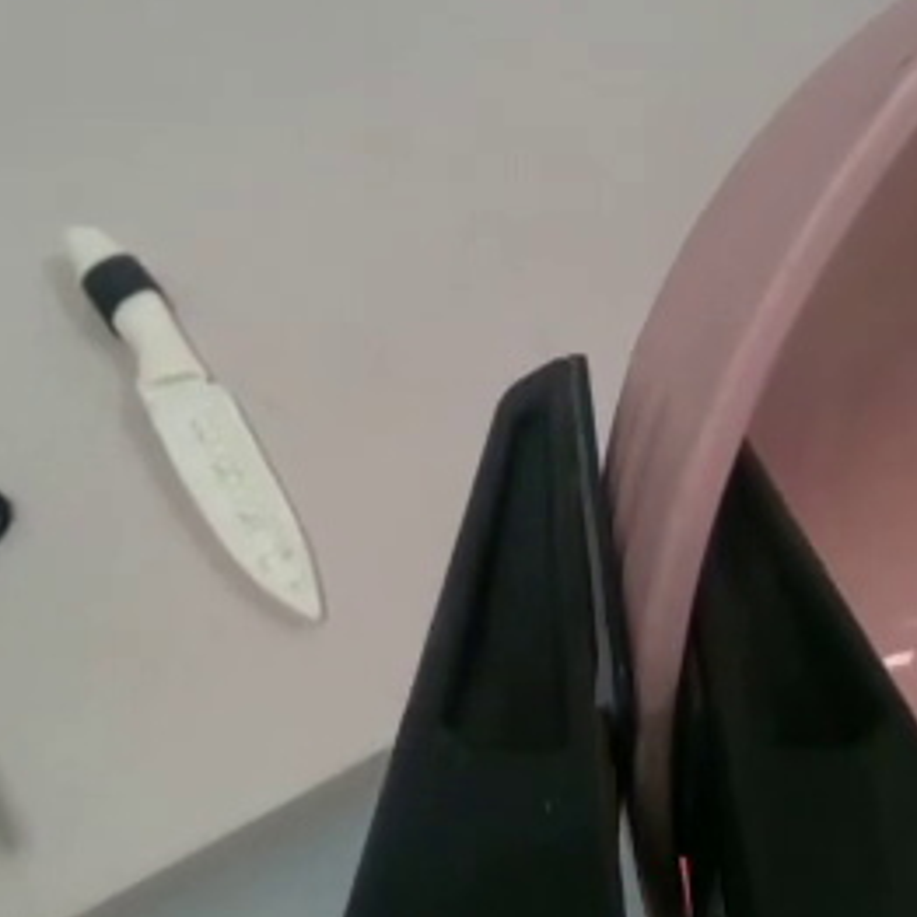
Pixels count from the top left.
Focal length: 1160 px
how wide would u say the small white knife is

29 millimeters

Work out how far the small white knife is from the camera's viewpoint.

405 millimeters

